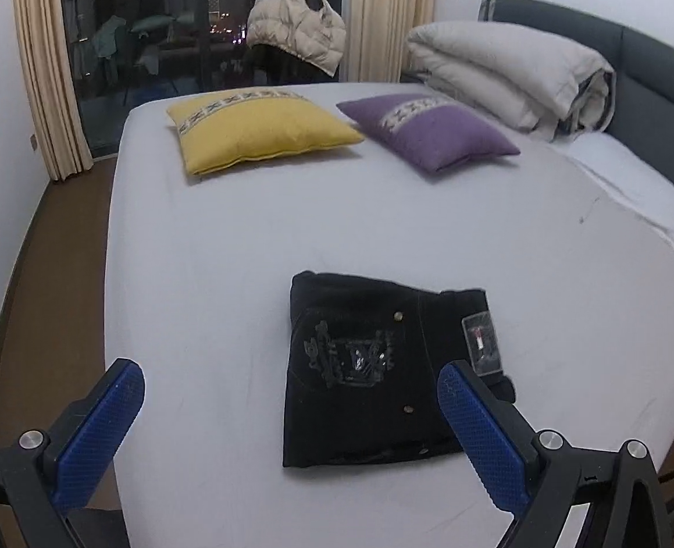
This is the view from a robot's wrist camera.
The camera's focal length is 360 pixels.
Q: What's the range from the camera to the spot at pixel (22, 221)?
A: 1321 mm
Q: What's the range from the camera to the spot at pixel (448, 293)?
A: 482 mm
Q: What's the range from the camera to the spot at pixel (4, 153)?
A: 1120 mm
